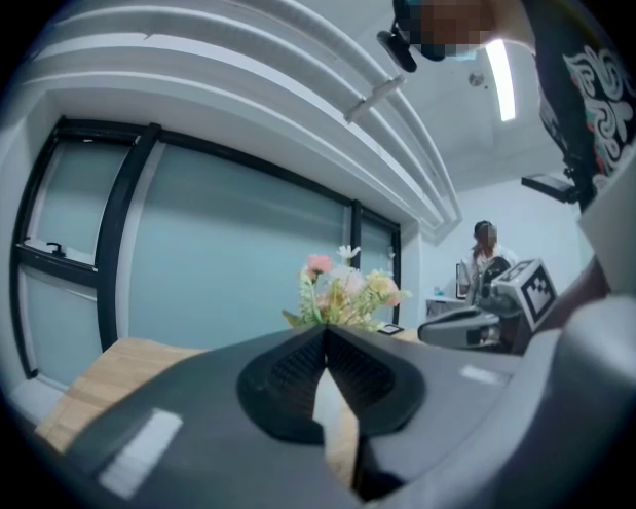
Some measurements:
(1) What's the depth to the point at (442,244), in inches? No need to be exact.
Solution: 89 inches
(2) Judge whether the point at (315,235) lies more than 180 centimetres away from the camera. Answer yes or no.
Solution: no
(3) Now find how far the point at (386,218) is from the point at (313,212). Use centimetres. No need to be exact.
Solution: 107 centimetres
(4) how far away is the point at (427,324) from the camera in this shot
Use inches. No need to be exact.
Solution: 7 inches
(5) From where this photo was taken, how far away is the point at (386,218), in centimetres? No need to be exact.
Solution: 182 centimetres
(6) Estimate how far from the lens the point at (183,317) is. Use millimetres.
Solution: 673 millimetres
